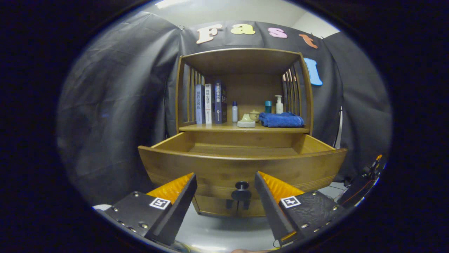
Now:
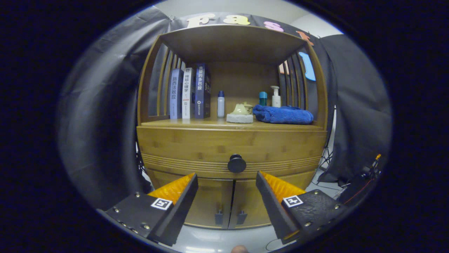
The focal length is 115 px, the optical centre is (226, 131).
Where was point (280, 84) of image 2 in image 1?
[283, 91]
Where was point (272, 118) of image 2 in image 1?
[268, 123]
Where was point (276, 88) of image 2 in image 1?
[279, 96]
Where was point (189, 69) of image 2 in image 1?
[209, 85]
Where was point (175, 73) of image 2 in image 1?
[198, 88]
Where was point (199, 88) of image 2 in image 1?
[217, 101]
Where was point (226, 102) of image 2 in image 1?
[239, 110]
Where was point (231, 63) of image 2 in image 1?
[242, 76]
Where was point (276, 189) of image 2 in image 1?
on the gripper
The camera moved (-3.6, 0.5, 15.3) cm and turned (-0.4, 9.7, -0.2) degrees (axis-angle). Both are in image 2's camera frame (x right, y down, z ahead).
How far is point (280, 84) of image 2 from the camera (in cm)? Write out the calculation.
Same point in image 1: (283, 91)
Lens distortion: too large to triangulate
Estimated depth ≈ 53.8 cm
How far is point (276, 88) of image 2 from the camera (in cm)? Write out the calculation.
Same point in image 1: (279, 96)
Lens distortion: too large to triangulate
Estimated depth ≈ 48.5 cm
